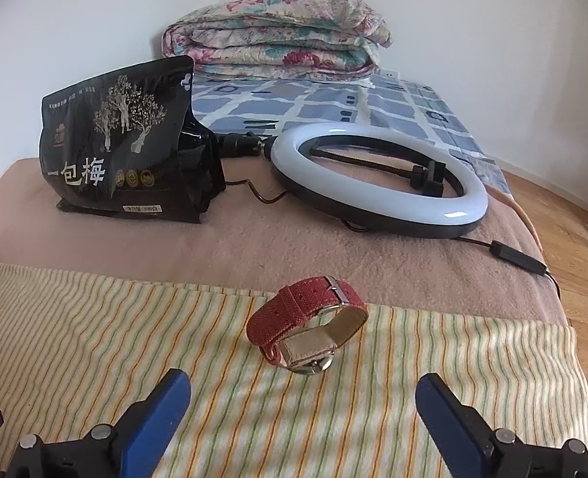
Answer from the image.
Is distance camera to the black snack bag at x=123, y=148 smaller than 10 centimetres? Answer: No.
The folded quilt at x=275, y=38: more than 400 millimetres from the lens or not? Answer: Yes.
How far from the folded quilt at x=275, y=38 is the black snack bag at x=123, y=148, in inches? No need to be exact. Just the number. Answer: 31
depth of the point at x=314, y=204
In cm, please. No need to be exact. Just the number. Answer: 26
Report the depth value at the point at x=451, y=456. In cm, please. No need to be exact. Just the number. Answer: 6
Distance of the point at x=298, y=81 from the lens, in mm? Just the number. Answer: 820
